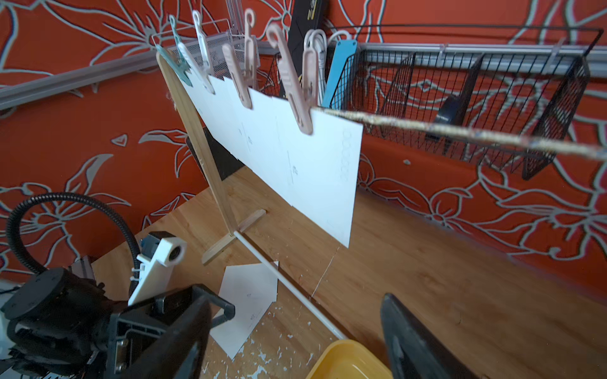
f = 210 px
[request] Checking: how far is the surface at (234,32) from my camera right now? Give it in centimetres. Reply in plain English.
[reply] Relative to the camera, the surface at (234,32) sits at a depth of 73.5 centimetres.
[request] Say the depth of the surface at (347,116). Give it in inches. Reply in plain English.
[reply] The z-distance from the camera to the surface at (347,116) is 6.1 inches.
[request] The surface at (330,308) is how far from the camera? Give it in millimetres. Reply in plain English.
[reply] The surface at (330,308) is at a depth of 467 millimetres.
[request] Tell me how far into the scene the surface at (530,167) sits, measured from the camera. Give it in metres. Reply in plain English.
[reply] The camera is separated from the surface at (530,167) by 0.307 metres.
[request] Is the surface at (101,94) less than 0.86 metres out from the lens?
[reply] Yes.
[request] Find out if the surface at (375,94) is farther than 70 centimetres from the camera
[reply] No.
